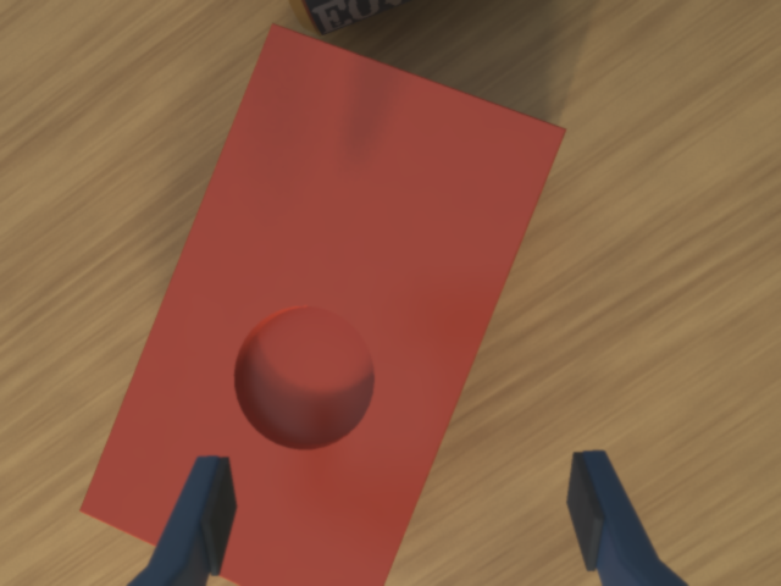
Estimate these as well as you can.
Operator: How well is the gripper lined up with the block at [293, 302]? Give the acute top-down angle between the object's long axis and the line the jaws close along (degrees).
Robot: 67°.
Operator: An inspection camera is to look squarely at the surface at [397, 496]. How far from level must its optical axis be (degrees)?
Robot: 90°.
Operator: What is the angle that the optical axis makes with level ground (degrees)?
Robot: 83°.
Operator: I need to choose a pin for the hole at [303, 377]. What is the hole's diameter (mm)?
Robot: 39 millimeters.
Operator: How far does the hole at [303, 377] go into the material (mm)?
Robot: 8 millimeters.
